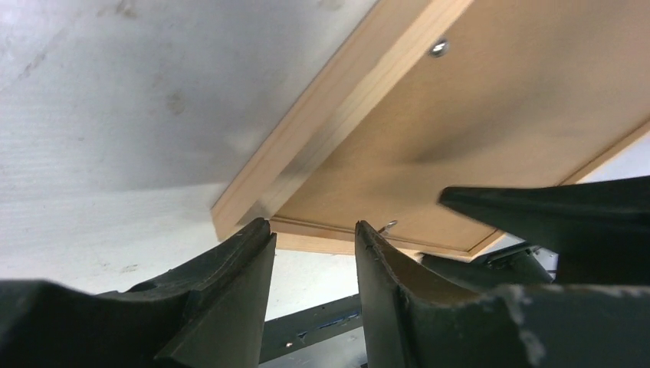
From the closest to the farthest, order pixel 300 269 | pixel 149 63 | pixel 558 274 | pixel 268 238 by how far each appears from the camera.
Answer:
pixel 149 63 → pixel 268 238 → pixel 558 274 → pixel 300 269

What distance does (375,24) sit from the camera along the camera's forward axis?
0.388 feet

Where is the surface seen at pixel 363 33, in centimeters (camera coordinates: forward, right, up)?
(12.1, 1.5, 5.7)

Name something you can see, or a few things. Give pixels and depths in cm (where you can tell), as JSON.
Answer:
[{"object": "small shiny screw", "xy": [438, 47]}, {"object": "little metal clip", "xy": [387, 226], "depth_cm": 24.7}]

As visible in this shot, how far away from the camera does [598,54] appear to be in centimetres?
19.6

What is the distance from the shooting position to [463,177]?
24.2 centimetres

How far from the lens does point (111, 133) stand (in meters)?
0.113

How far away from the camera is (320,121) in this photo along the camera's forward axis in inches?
5.05

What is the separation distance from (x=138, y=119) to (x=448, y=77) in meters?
0.132

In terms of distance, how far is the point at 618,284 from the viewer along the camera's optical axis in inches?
5.75

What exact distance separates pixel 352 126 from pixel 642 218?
0.374 ft

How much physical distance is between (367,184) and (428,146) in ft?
0.135

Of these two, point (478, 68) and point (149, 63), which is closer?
point (149, 63)

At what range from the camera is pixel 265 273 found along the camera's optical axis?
138 millimetres

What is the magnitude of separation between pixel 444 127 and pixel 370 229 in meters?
0.089

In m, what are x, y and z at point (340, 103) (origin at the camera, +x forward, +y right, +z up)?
(0.123, 0.007, 0.031)

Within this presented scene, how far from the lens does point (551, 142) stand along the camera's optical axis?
10.34 inches

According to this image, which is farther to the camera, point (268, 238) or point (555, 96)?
point (555, 96)
